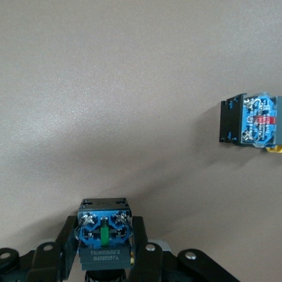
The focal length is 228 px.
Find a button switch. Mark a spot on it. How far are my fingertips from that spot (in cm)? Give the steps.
Where the fingertips would meet: pixel (104, 229), depth ≈ 16.4 cm
Button switch: pixel (104, 235), depth ≈ 14.0 cm
Ahead = object depth - fingertip depth = 14.0 - 16.4 = -2.4 cm
Right of the fingertips ≈ 0.2 cm
Down from the fingertips ≈ -0.5 cm
Total distance = √(ahead² + right² + down²) = √((-2.4)² + 0.2² + (-0.5)²) = 2.5 cm
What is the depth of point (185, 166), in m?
0.173
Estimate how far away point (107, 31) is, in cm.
16.4
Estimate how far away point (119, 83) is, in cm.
16.6
